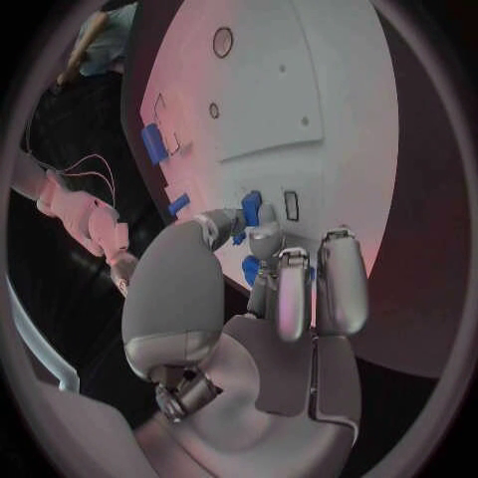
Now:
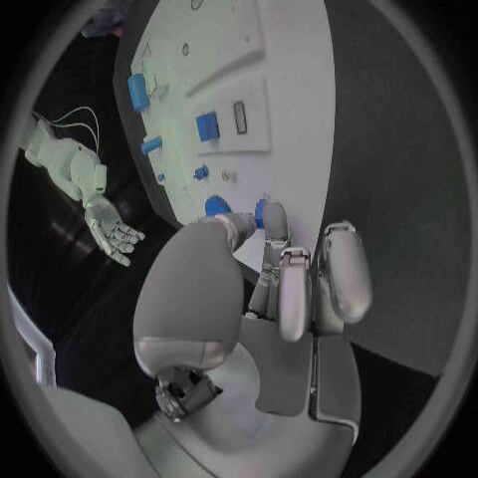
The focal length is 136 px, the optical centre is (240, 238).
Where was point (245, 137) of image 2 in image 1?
[296, 224]
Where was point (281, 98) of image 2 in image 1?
[337, 192]
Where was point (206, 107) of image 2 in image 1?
[247, 182]
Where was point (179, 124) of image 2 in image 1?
[211, 188]
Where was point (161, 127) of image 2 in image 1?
[187, 185]
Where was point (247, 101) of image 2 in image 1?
[300, 191]
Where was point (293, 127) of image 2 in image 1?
[346, 221]
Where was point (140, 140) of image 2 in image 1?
[161, 188]
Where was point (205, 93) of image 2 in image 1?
[244, 165]
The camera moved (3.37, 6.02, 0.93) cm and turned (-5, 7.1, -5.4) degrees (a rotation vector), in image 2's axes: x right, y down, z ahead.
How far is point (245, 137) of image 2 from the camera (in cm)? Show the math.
Same point in image 1: (296, 224)
Lens distortion: too large to triangulate
Estimated depth ≈ 11.7 cm
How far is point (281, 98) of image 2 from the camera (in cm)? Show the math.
Same point in image 1: (337, 192)
Lens distortion: too large to triangulate
Estimated depth ≈ 8.3 cm
